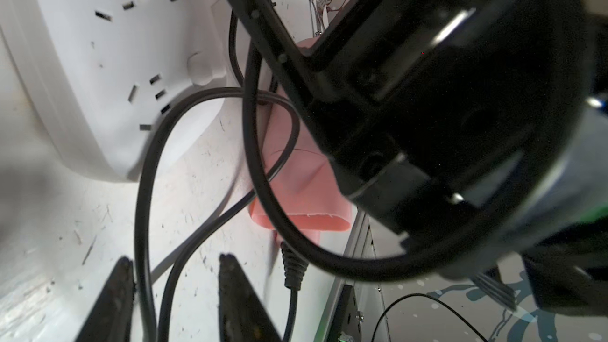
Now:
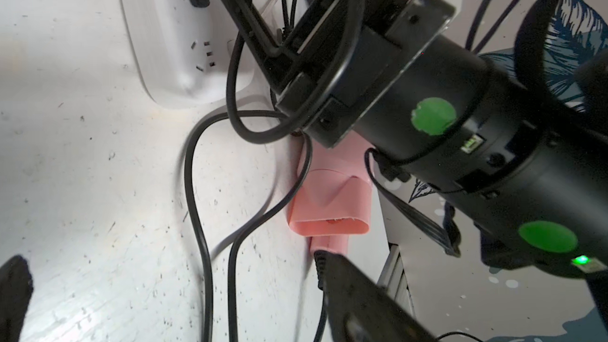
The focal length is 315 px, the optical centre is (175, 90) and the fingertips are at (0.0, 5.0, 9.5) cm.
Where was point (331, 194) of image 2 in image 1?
[304, 179]
